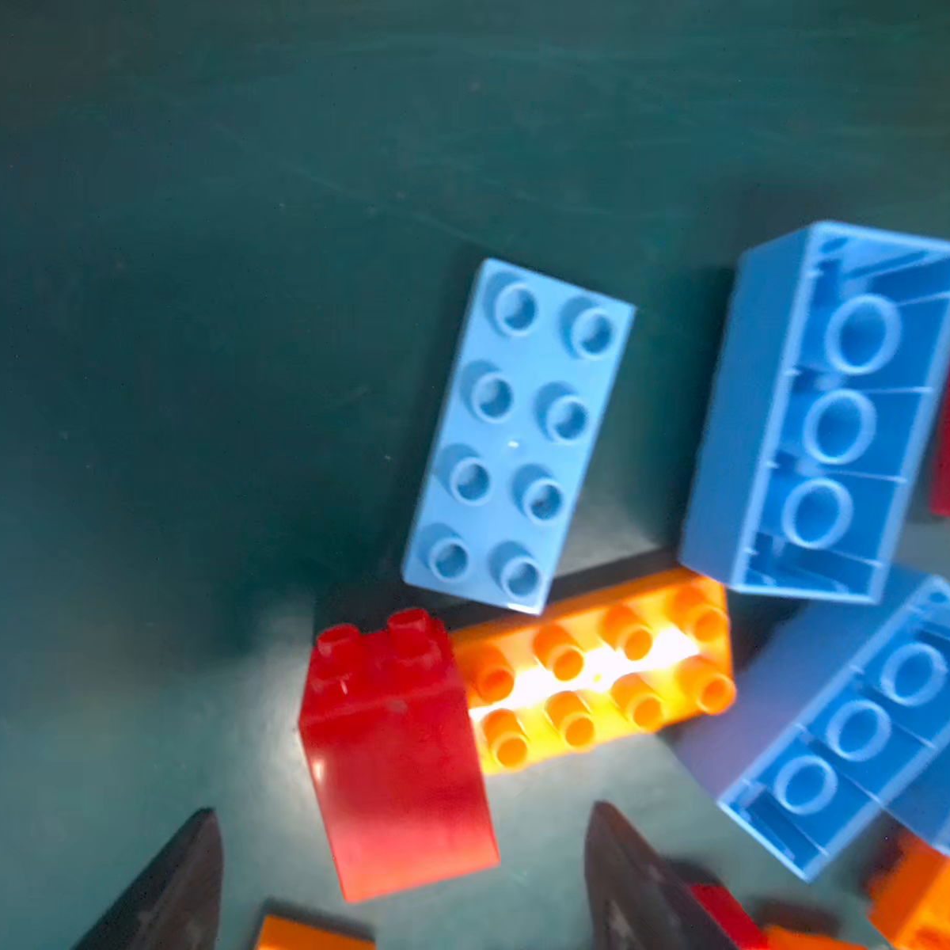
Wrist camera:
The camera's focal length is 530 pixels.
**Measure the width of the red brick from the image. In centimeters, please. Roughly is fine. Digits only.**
3

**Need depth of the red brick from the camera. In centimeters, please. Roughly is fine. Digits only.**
10

